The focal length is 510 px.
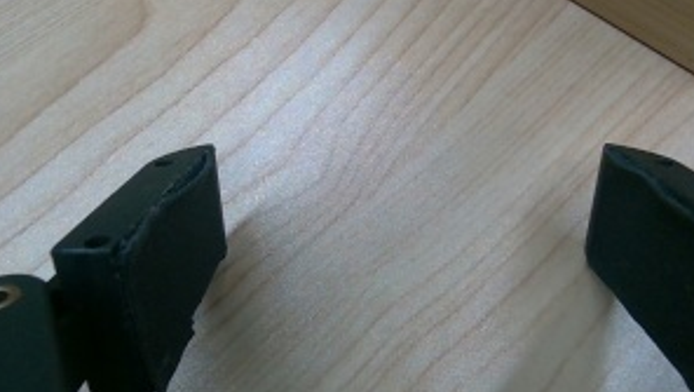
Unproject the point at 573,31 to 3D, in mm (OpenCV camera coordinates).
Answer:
(56, -41, 123)

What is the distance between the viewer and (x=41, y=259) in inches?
4.05

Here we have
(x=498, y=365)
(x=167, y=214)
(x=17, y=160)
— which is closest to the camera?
(x=167, y=214)

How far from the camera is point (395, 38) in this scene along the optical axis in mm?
123

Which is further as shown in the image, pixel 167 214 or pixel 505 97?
pixel 505 97

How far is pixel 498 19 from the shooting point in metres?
0.12

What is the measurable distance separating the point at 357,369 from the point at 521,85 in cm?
7.3

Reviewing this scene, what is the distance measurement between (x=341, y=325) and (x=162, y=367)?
3.5 centimetres

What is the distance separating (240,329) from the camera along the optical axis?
96 millimetres

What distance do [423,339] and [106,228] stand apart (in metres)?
0.06

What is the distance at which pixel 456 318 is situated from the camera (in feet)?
0.31

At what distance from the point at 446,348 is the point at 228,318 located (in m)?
0.04

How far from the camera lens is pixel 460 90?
4.59 inches

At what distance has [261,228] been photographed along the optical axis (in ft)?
0.34

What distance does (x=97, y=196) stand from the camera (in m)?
0.11

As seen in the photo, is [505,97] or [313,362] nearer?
[313,362]

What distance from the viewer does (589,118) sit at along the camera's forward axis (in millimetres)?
112

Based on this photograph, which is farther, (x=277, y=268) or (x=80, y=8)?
(x=80, y=8)

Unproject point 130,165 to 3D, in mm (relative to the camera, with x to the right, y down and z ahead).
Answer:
(-46, -7, 111)

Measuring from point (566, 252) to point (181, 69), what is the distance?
9.5 cm

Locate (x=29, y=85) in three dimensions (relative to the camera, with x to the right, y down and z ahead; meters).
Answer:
(-0.073, -0.026, 0.121)

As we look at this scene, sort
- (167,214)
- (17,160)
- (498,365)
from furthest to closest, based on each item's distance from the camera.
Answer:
(17,160)
(498,365)
(167,214)
